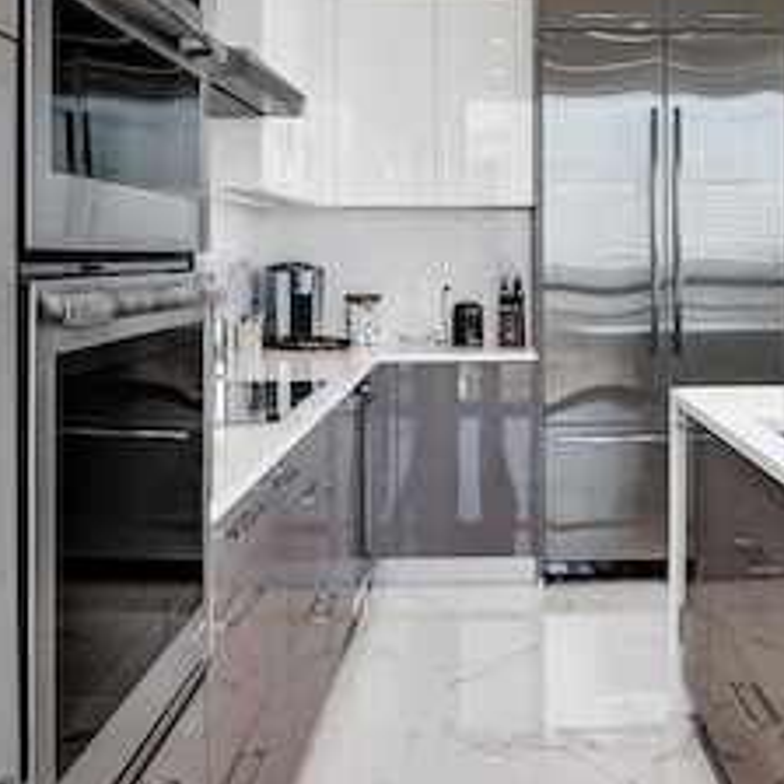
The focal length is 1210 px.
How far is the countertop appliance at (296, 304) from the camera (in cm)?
500.8
